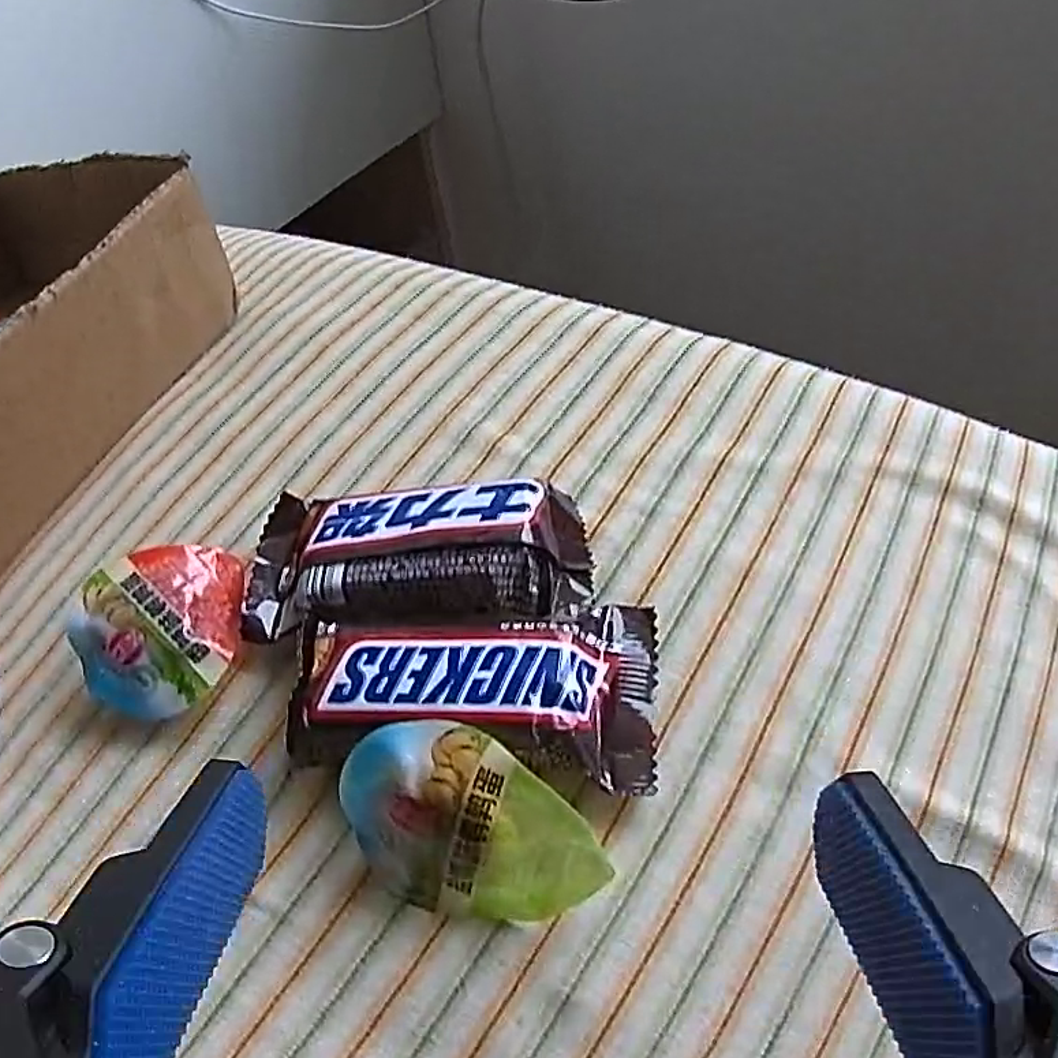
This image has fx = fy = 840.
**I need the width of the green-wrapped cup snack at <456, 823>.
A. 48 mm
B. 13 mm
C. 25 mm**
A. 48 mm

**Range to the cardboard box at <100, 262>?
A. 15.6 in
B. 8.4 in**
B. 8.4 in

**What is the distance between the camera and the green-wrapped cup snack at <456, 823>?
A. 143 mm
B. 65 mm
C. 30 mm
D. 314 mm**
A. 143 mm

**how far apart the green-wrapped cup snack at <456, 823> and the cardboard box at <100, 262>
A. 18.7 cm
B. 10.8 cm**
A. 18.7 cm

